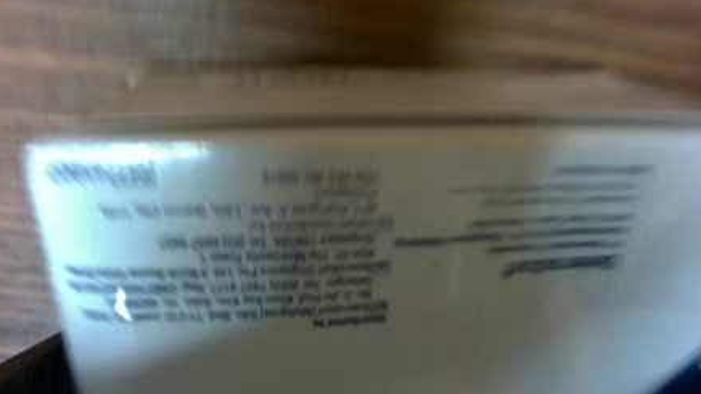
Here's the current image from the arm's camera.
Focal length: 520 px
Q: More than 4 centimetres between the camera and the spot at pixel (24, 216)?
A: yes
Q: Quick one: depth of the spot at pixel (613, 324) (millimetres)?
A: 68 millimetres
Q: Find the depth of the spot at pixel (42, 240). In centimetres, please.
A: 9.4 centimetres
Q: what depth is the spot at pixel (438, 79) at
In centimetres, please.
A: 8.0 centimetres
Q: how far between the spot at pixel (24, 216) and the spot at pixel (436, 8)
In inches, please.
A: 3.1 inches
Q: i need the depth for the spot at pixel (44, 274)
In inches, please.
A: 3.8 inches
